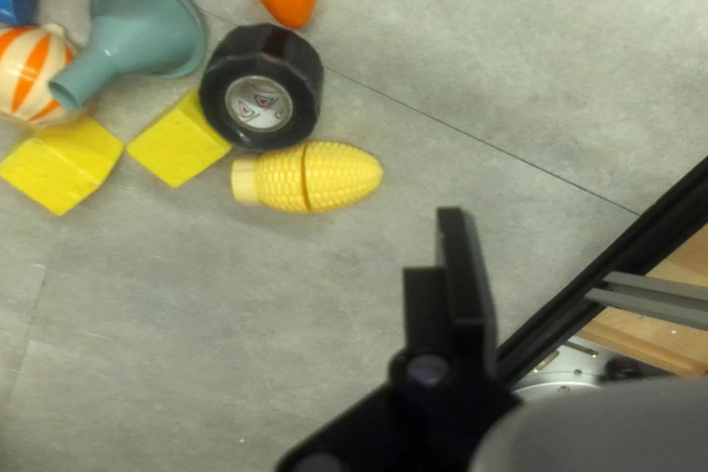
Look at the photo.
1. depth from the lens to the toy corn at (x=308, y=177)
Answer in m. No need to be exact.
About 0.36 m.
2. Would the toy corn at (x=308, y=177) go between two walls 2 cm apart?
No.
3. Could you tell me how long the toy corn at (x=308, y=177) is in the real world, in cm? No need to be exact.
About 8 cm.
